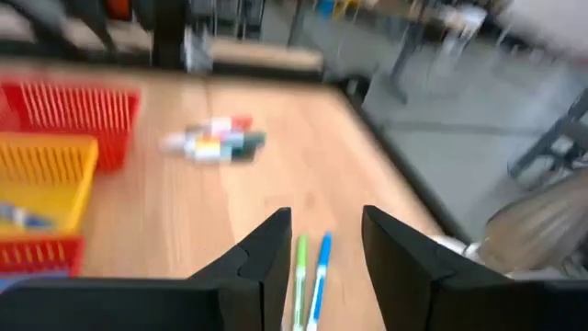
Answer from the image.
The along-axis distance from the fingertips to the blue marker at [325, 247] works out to 19.9 cm.
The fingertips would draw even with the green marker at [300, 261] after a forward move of 17.7 cm.
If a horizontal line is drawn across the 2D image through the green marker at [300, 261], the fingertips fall above it.
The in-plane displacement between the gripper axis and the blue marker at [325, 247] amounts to 2.4 cm to the right and 15.6 cm down.
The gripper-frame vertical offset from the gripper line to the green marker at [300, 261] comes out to 15.9 cm down.
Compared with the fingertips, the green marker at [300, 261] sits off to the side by 0.6 cm to the left.
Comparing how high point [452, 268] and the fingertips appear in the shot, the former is lower.
